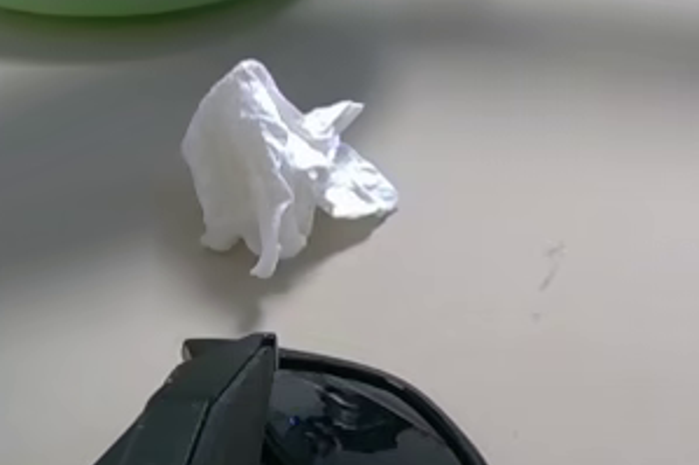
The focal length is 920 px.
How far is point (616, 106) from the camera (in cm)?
34.1
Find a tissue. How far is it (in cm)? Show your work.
Pixel: (270, 162)
Edge pixels: (228, 75), (310, 230)
Size in pixels = sqrt((310 - 228)**2 + (230 - 75)**2) = 175 px
True size ~ 4.6 cm
Depth = focal length * true size / size in pixels = 920 * 4.6 / 175 = 24.2 cm
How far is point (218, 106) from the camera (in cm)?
24.8
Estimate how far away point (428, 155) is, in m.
0.31
